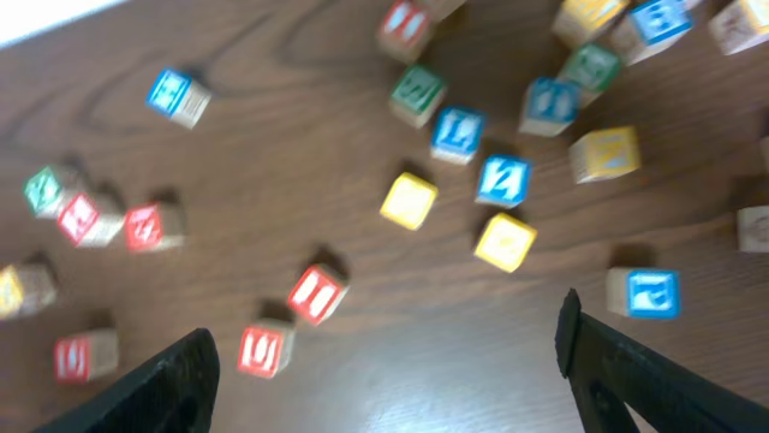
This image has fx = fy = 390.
Could you tell me how far apart the cube at <642, 289> and the green block at <421, 84> really are?
Answer: About 0.207 m.
How wide should I open the fingers to get around the green block at <421, 84>?
Answer: 0.029 m or so.
Is the width of the yellow-topped block at <406, 205> above 0.06 m?
Answer: Nope
